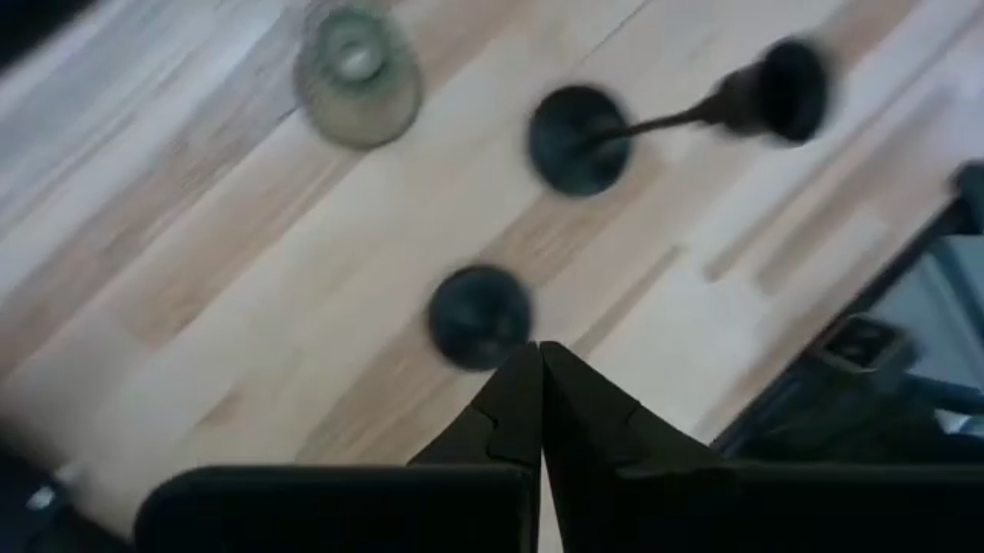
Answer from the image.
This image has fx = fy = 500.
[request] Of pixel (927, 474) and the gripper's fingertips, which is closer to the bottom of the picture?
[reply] pixel (927, 474)
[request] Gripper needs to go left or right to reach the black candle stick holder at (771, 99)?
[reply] right
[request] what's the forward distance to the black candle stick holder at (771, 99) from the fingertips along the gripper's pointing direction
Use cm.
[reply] approx. 6.4cm
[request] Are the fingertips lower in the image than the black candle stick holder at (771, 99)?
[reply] yes
